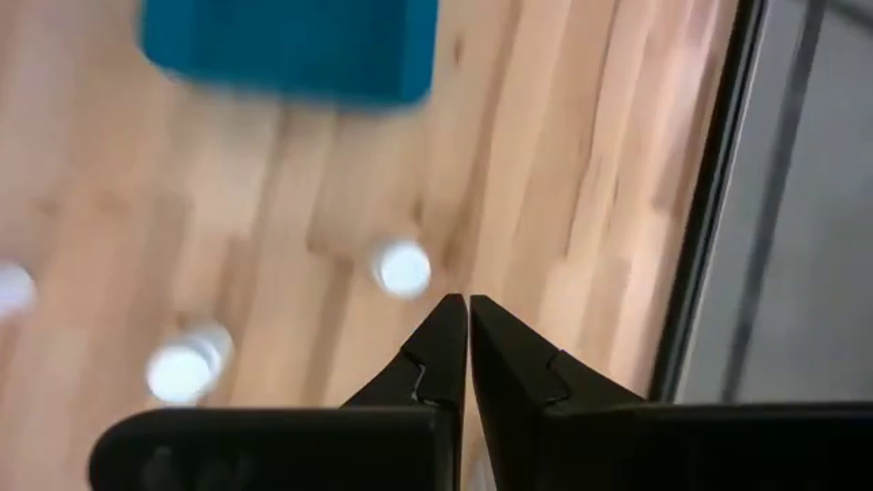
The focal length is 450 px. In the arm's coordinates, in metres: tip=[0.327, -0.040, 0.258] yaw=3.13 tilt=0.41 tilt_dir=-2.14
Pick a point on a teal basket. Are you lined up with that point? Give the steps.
Teal basket: at (322, 49)
Going straight down, the gripper lands at: (384, 266)
Gap right in the picture ≈ -0.044 m
Gap up in the picture ≈ 0.171 m
Picture right, in the arm's axes = (cos(yaw), sin(yaw)) = (cos(3.13), sin(3.13)) = (-1.000, 0.012)
Picture up, in the arm's axes = (-sin(yaw), cos(yaw)) = (-0.012, -1.000)
Move = gap right × picture right + gap up × picture up = -0.044 × (-1.000, 0.012) + 0.171 × (-0.012, -1.000) = (0.042, -0.172) m
Target = tip + move = (0.327, -0.040) + (0.042, -0.172) = (0.369, -0.212) m
Length of the move = √(0.042² + (-0.172)²) = 0.177 m
Lined up (within 0.02 m)? 0.177 ≥ 0.02, so no
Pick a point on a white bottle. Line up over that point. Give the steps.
White bottle: at (186, 367)
Going straight down, the gripper lands at: (384, 266)
Gap right in the picture ≈ -0.125 m
Gap up in the picture ≈ -0.061 m
Picture right, in the arm's axes = (cos(yaw), sin(yaw)) = (cos(3.13), sin(3.13)) = (-1.000, 0.012)
Picture up, in the arm's axes = (-sin(yaw), cos(yaw)) = (-0.012, -1.000)
Move = gap right × picture right + gap up × picture up = -0.125 × (-1.000, 0.012) + (-0.061) × (-0.012, -1.000) = (0.126, 0.059) m
Target = tip + move = (0.327, -0.040) + (0.126, 0.059) = (0.453, 0.019) m
Length of the move = √(0.126² + 0.059²) = 0.139 m
Already lined up (within 0.02 m)? 0.139 ≥ 0.02, so no
